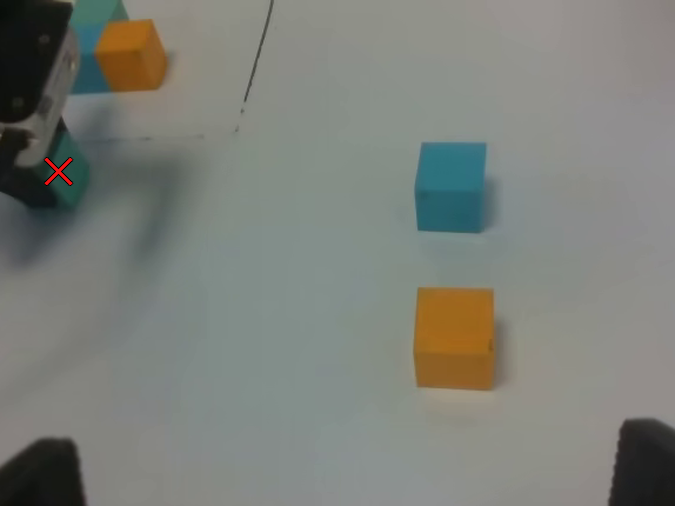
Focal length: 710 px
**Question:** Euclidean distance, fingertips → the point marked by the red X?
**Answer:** about 40.5 cm

